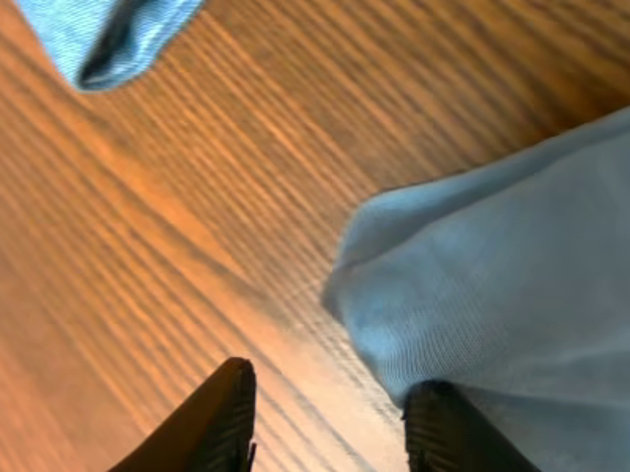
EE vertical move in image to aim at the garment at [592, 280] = up
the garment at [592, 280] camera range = 9.6 cm
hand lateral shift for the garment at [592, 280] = 5.0 cm right
